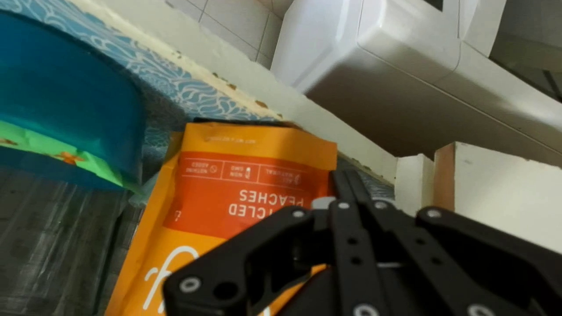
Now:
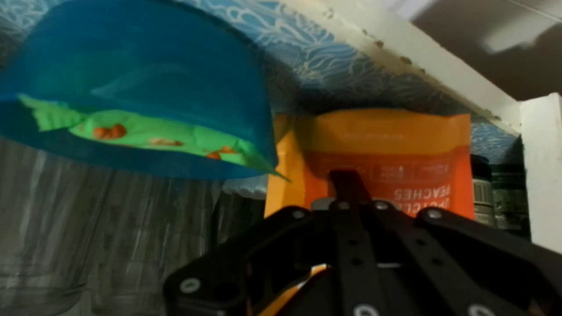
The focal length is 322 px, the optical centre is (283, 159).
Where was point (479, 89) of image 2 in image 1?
[348, 140]
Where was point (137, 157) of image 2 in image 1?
[24, 156]
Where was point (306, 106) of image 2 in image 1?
hidden
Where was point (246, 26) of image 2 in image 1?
[113, 53]
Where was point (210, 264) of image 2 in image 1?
on the gripper
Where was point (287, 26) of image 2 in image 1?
[147, 59]
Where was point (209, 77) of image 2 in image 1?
[55, 90]
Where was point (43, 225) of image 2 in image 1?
out of view
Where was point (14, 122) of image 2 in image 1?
out of view
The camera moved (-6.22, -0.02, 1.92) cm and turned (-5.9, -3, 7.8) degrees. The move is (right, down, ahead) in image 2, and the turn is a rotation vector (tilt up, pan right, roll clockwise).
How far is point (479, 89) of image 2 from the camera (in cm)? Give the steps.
Same point in image 1: (348, 140)
Lens distortion: small
Corrected for the turn = (348, 140) rotated by (5.9, 3, -7.8) degrees = (361, 96)
Disparity in x = 361 - 479 = -118 px
Pixels from centre = 361 - 283 = 78 px
Depth = (focal length * move right - pixels from centre * move ahead) / disparity = (322 * (-6.22) - 78 * 1.92) / (-118) = (-2002.84 - 149.76) / (-118) = -2152.6 / (-118) = 18.2 cm
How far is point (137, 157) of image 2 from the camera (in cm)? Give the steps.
Same point in image 1: (24, 156)
Lens distortion: small
Corrected for the turn = (24, 156) rotated by (5.9, 3, -7.8) degrees = (50, 156)
Disparity in x = 50 - 137 = -87 px
Pixels from centre = 50 - 283 = -233 px
Depth = (focal length * move right - pixels from centre * move ahead) / disparity = (322 * (-6.22) - (-233) * 1.92) / (-87) = (-2002.84 - (-447.36)) / (-87) = -1555.48 / (-87) = 17.9 cm
